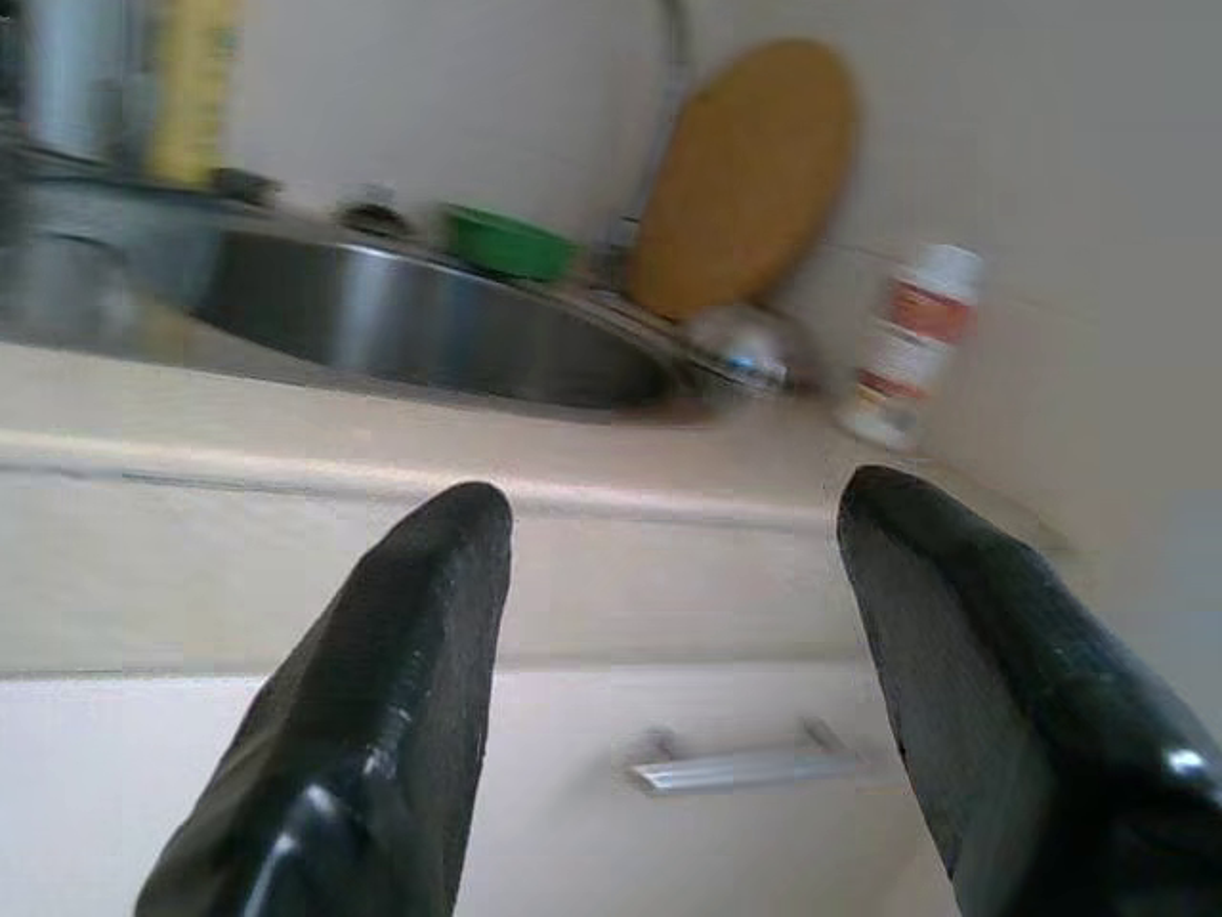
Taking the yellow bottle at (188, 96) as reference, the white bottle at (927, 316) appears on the right side in the photo.
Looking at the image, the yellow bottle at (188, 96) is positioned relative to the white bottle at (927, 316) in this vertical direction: up.
